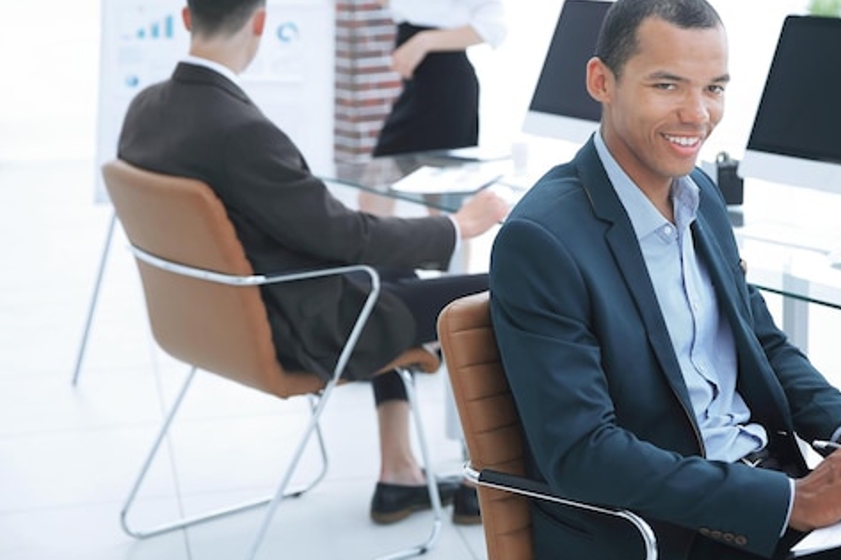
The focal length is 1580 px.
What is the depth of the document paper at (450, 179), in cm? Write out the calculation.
Opposite edges: (390, 184), (500, 177)
Actual size ~ 29.0 cm
Apparent size = sqrt((500 - 390)**2 + (184 - 177)**2) = 110 px
Depth = focal length * actual size / apparent size = 1580 * 29.0 / 110 = 416.5 cm
